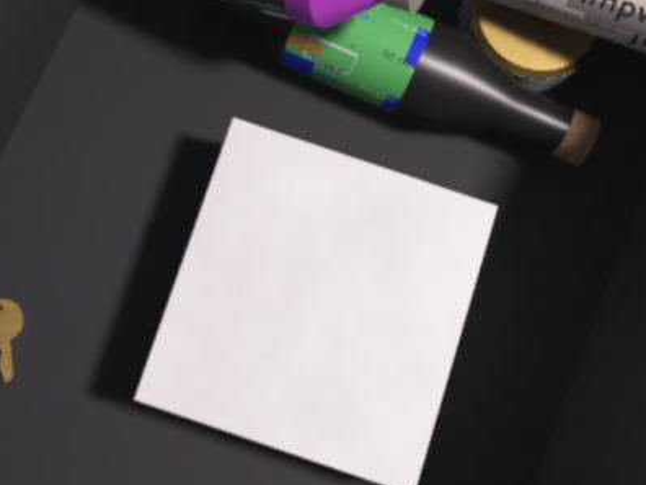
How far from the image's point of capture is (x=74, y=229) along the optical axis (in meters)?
0.519

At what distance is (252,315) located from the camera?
463mm

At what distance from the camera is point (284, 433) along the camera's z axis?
456mm

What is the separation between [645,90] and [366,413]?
29.2 centimetres

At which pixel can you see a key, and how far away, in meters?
(2, 330), 0.501 meters

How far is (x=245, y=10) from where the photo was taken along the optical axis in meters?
0.498

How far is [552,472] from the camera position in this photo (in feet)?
1.691

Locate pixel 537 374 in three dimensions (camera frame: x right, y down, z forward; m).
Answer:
(0.132, 0.082, 0.542)

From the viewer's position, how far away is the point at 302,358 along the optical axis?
463 millimetres

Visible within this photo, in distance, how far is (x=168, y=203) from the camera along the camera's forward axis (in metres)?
0.529

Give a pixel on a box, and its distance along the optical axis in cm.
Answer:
(318,306), 46.9 cm

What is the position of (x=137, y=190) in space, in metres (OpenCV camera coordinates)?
(-0.116, -0.033, 0.527)

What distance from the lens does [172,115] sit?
1.763ft

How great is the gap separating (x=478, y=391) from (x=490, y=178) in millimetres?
134
